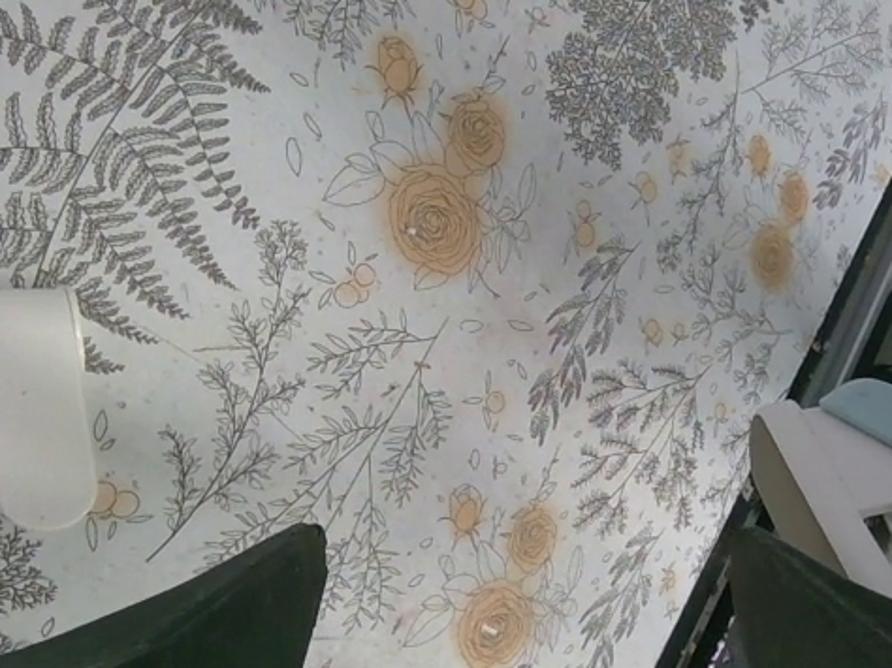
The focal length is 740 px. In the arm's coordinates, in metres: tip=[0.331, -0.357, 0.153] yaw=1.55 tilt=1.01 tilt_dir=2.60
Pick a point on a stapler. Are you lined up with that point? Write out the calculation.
Stapler: at (29, 409)
Going straight down, the gripper lands at: (280, 480)
Gap right in the image: about -0.076 m
Gap up in the image: about 0.025 m
Image right, in the arm's axes = (cos(yaw), sin(yaw)) = (cos(1.55), sin(1.55)) = (0.021, 1.000)
Image up, in the arm's axes = (-sin(yaw), cos(yaw)) = (-1.000, 0.021)
Move = gap right * image right + gap up * image up = -0.076 * (0.021, 1.000) + 0.025 * (-1.000, 0.021) = (-0.027, -0.075) m
Goal = tip + move = (0.331, -0.357) + (-0.027, -0.075) = (0.304, -0.432) m
Distance to move = sqrt((-0.027)^2 + (-0.075)^2) = 0.080 m
Lined up (within 0.02 m)? 0.080 >= 0.02, so no
